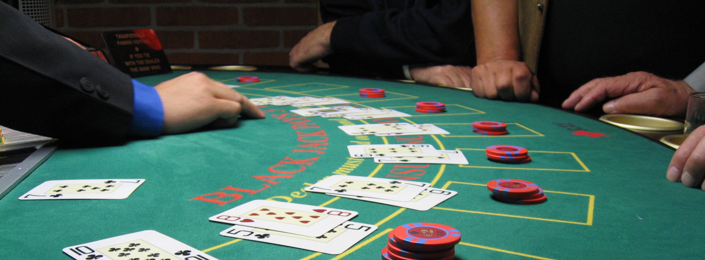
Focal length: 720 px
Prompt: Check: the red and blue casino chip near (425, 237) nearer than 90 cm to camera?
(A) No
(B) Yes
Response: B

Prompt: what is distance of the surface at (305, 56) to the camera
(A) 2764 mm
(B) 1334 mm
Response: B

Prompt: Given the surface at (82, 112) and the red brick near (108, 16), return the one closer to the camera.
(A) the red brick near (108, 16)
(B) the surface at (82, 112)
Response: B

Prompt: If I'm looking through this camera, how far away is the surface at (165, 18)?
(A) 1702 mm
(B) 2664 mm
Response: A

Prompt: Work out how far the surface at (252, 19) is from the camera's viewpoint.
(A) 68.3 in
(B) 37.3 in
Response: A

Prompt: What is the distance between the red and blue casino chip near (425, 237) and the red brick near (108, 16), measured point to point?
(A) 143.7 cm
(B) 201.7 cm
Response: A

